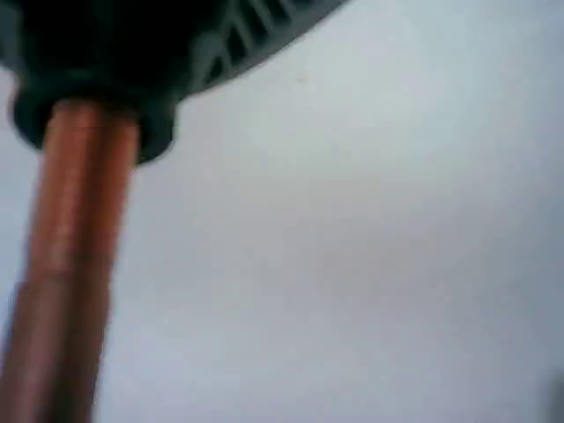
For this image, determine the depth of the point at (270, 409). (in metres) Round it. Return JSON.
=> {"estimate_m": 0.20}
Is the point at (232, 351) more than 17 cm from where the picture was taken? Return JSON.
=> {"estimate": true}
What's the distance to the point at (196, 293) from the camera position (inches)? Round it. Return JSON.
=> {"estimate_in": 10}
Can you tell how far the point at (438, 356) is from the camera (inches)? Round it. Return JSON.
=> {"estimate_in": 9}
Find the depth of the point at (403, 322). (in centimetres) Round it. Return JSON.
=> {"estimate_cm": 23}
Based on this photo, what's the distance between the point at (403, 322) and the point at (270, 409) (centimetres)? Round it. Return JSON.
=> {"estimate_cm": 9}
